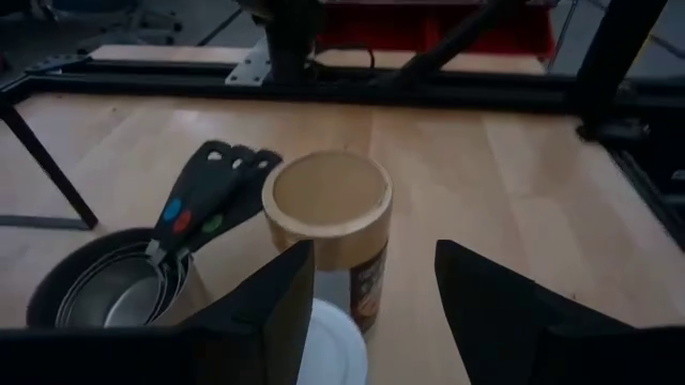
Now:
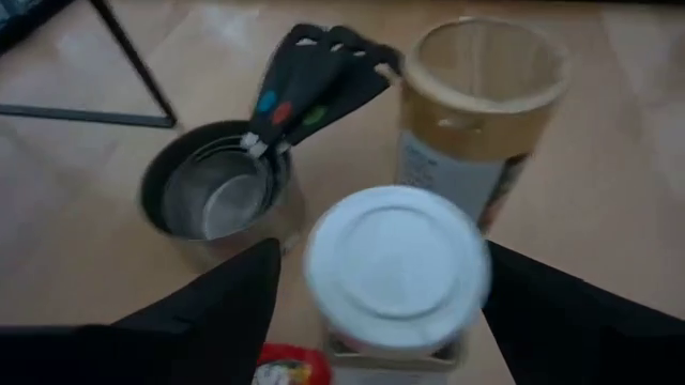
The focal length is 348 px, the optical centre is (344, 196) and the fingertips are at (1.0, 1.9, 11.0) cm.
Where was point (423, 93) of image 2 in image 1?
[276, 223]
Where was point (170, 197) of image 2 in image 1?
[69, 305]
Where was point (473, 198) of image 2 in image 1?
[344, 300]
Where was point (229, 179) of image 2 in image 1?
[135, 283]
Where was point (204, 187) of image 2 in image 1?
[108, 293]
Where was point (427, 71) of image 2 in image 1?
[277, 205]
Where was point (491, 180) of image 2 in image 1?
[347, 285]
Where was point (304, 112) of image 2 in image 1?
[203, 221]
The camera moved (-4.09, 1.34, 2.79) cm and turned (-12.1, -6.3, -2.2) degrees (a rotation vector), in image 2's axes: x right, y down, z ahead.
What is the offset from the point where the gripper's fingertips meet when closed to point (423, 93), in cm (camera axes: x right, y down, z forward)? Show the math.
Match in image 1: (276, 223)
Lens distortion: small
Corrected for the turn = (276, 223) rotated by (12.1, 6.3, 2.2) degrees = (315, 147)
Disparity in x = 315 - 423 = -108 px
Pixels from centre = 315 - 344 = -29 px
Depth = (focal length * move right - pixels from centre * move ahead) / disparity = (348 * (-4.09) - (-29) * 2.79) / (-108) = (-1423.32 - (-80.91)) / (-108) = -1342.41 / (-108) = 12.4 cm
Right of the camera = (x - centre x) * depth / focal length = (423 - 344) * 12.4 / 348 = 2.8 cm
Down from the camera = (y - centre y) * depth / focal length = (93 - 196) * 12.4 / 348 = -3.7 cm
Offset = (right, down, depth) - fingertips = (2.8, -3.7, 12.4) - (1.0, 1.9, 11.0) = (1.8, -5.6, 1.4) cm
Between the fingers? no
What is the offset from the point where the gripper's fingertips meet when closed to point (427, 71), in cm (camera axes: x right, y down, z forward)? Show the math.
Match in image 1: (277, 205)
Lens distortion: small
Corrected for the turn = (277, 205) rotated by (12.1, 6.3, 2.2) degrees = (316, 129)
Disparity in x = 316 - 427 = -111 px
Pixels from centre = 316 - 344 = -28 px
Depth = (focal length * move right - pixels from centre * move ahead) / disparity = (348 * (-4.09) - (-28) * 2.79) / (-111) = (-1423.32 - (-78.12)) / (-111) = -1345.2 / (-111) = 12.1 cm
Right of the camera = (x - centre x) * depth / focal length = (427 - 344) * 12.1 / 348 = 2.9 cm
Down from the camera = (y - centre y) * depth / focal length = (71 - 196) * 12.1 / 348 = -4.3 cm
Offset = (right, down, depth) - fingertips = (2.9, -4.3, 12.1) - (1.0, 1.9, 11.0) = (1.9, -6.2, 1.1) cm
Between the fingers? no
